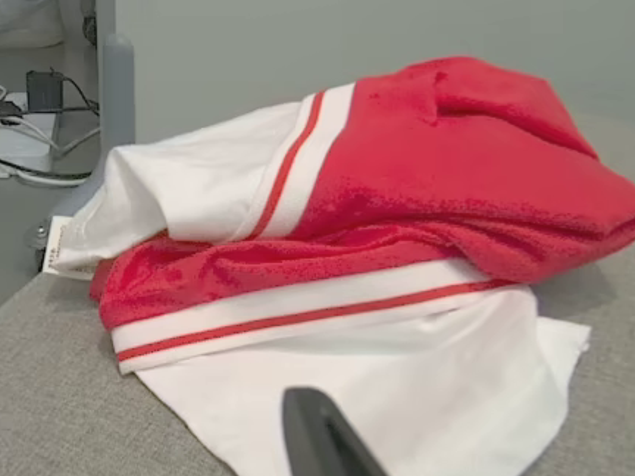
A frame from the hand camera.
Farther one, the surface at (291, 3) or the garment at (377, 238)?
The surface at (291, 3)
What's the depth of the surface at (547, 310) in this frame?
0.274 m
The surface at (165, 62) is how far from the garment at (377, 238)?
0.679 m
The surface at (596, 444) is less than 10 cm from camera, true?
No
